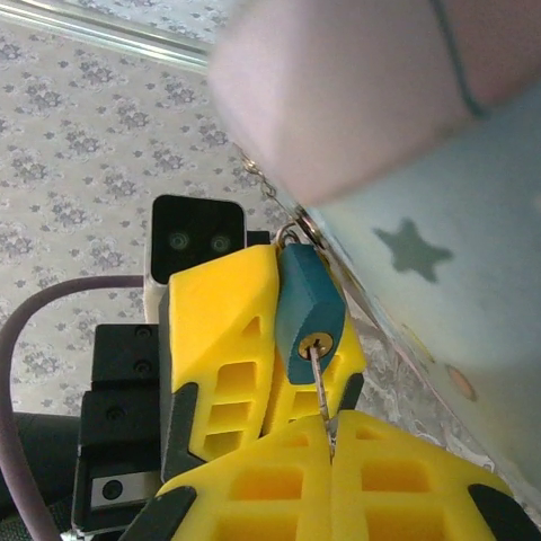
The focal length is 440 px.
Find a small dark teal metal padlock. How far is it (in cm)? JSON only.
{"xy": [310, 304], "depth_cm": 9.6}
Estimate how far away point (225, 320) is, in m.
0.11
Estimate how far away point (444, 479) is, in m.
0.07
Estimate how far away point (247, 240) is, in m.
0.21
